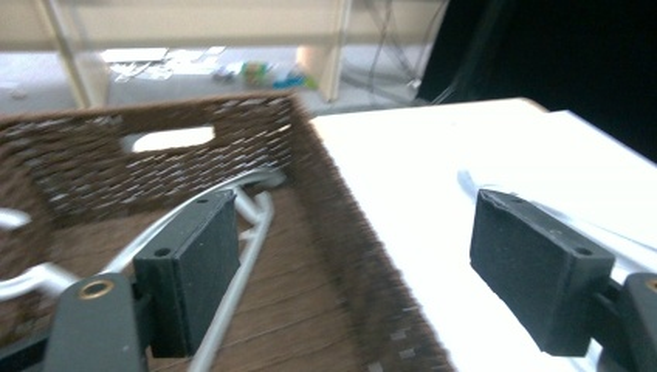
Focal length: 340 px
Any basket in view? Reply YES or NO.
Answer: YES
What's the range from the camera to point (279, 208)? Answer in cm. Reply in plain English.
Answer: In camera coordinates, point (279, 208) has a depth of 39 cm.
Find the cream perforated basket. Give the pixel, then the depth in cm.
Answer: There isn't a cream perforated basket in this view.
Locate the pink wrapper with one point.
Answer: I can't find the pink wrapper in this picture.
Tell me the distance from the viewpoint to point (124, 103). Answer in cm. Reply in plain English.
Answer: Point (124, 103) appears at a camera distance of 173 cm.
